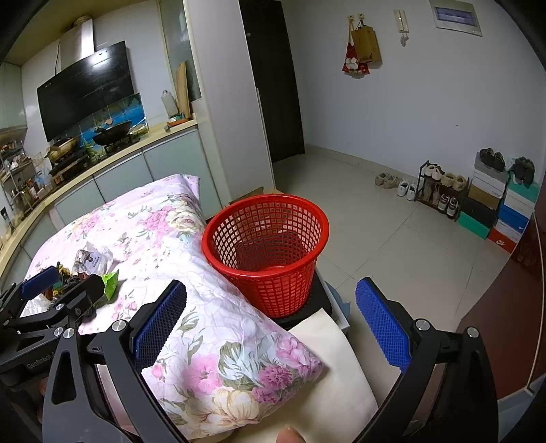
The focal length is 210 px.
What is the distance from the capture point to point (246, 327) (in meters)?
0.198

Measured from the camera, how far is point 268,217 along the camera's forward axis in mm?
437

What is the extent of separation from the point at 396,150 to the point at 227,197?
58.96 inches

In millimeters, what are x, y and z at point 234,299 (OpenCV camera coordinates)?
(-43, 90, 235)

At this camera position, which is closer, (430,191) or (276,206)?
(276,206)

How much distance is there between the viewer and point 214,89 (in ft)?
2.947

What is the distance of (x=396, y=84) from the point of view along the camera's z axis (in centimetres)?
119.2

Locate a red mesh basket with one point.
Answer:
[266,252]

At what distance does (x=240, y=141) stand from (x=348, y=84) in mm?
1311

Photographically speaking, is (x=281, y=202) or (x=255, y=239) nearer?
(x=281, y=202)

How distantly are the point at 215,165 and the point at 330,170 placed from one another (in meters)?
1.228

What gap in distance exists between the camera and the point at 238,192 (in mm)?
1278

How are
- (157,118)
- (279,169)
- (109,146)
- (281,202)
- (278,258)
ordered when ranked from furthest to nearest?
(279,169), (157,118), (109,146), (278,258), (281,202)

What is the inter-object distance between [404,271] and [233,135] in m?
1.198

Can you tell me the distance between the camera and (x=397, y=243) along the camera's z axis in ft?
3.630

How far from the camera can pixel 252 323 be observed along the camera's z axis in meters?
0.205

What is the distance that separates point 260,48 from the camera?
5.311ft

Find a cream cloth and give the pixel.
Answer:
(331,368)

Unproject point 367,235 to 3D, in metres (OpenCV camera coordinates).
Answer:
(0.598, 0.071, 1.209)
